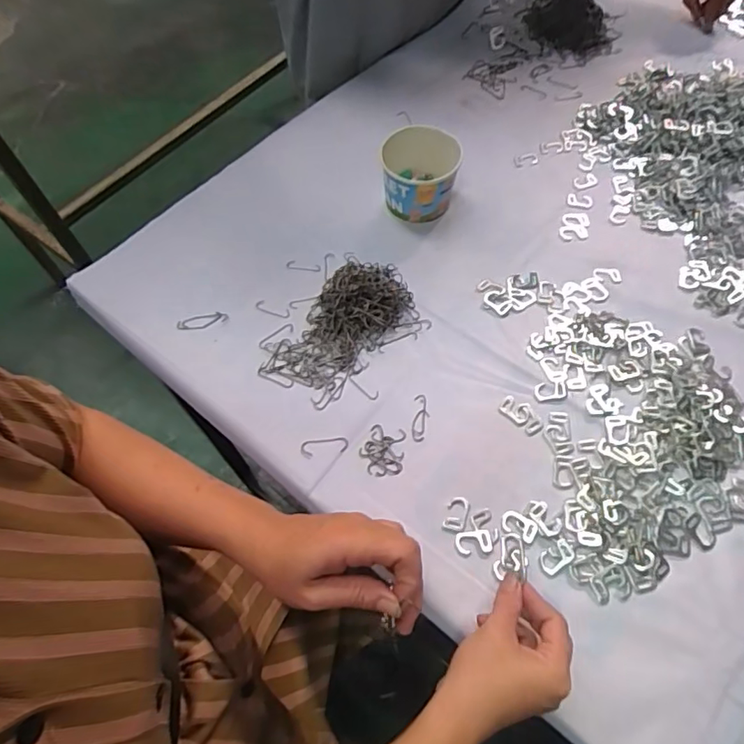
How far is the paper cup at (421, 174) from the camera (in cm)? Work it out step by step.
Edge pixels: (421, 125), (421, 223)
True span ≈ 11.8 cm
Apparent span = 223 - 125 = 98 px
Focal length ≈ 520 px
Distance from the camera = focal length × true span / apparent span = 520 × 11.8 / 98 = 62.6 cm
